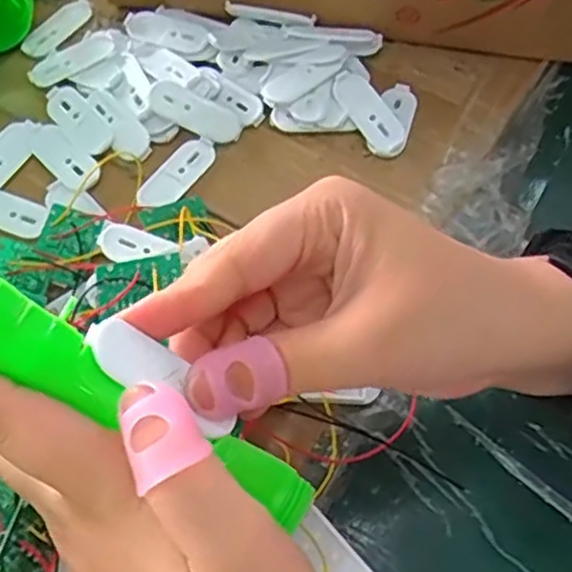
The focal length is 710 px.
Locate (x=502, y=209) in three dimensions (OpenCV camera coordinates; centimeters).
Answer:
(11.0, -3.9, 36.1)

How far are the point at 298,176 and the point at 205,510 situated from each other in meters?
0.23

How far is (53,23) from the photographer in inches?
16.30

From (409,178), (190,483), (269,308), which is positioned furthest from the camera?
(409,178)

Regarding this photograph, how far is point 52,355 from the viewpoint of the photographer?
0.18 meters

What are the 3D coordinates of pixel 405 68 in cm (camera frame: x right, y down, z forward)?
(6.7, -12.1, 39.5)

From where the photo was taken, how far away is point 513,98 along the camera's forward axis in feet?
1.28

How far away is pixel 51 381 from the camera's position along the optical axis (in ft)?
0.60

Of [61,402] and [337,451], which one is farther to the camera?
[337,451]

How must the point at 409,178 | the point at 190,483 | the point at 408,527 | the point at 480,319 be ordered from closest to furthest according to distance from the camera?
the point at 190,483 → the point at 480,319 → the point at 408,527 → the point at 409,178

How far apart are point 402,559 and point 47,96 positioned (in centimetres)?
29.0

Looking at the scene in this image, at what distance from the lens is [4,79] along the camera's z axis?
39.5cm

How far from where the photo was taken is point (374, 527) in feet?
0.93

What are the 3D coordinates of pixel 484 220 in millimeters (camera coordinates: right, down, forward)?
(99, -33, 356)

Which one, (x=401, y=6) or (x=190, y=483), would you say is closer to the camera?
(x=190, y=483)

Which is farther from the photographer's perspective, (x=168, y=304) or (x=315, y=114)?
(x=315, y=114)

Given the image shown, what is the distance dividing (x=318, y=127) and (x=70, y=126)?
0.13m

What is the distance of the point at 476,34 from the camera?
39.4cm

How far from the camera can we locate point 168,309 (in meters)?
0.20

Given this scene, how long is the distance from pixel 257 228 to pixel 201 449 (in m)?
0.07

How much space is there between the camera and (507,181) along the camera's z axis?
0.37m

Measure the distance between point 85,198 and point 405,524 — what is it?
0.22m
